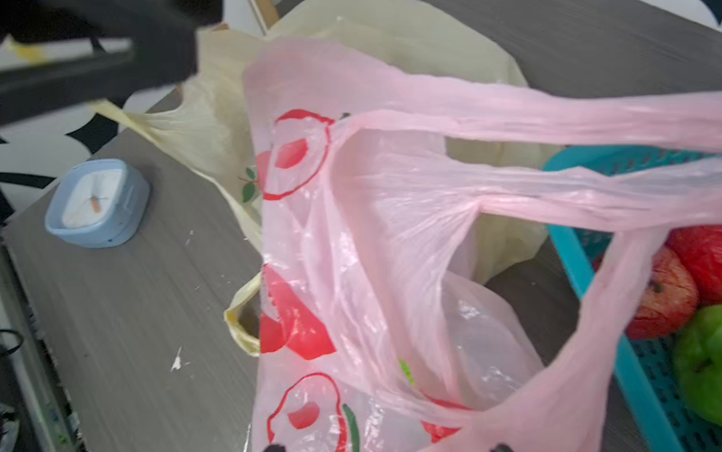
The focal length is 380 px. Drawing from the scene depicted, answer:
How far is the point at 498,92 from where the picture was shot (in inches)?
5.65

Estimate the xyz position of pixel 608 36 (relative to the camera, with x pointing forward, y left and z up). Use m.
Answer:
(0.409, -0.277, 0.195)

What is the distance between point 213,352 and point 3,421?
7.75 inches

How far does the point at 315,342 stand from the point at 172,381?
0.274m

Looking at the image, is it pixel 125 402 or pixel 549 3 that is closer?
pixel 125 402

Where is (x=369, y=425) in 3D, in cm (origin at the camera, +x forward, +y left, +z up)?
(15.0, -0.4, -7.4)

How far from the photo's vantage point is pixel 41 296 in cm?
47.5

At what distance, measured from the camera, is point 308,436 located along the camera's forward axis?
164 mm

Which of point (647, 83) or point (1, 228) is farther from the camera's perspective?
point (1, 228)

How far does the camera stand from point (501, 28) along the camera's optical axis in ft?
1.513

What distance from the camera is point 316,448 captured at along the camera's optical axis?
0.526 feet

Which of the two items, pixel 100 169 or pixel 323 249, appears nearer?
pixel 323 249

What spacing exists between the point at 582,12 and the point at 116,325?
2.005 ft

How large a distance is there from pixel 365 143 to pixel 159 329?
34.1 centimetres

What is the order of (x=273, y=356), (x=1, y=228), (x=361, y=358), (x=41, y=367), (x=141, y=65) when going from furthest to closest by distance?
(x=1, y=228)
(x=41, y=367)
(x=273, y=356)
(x=361, y=358)
(x=141, y=65)

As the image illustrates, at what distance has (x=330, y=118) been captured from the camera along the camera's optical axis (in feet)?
0.632

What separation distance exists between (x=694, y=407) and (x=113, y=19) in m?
0.338

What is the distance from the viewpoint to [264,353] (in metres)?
0.189

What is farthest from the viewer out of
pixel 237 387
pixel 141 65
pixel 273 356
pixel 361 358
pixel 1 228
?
pixel 1 228

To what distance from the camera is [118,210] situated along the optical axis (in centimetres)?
45.1

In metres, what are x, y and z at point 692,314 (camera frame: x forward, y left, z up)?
(0.229, -0.218, -0.054)

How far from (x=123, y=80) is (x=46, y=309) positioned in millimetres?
474

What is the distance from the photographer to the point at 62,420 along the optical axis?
394 millimetres
